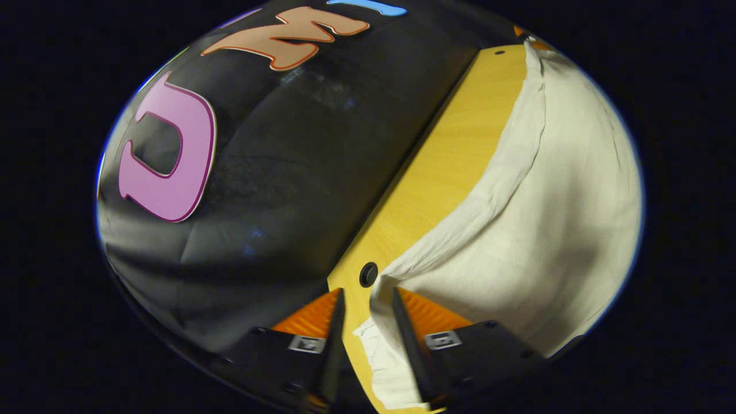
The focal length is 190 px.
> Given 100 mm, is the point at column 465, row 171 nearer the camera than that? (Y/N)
N.
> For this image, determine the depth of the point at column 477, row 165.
Its depth is about 232 mm.
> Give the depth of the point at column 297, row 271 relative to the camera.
The point at column 297, row 271 sits about 370 mm away.
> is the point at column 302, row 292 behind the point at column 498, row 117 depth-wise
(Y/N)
Y.
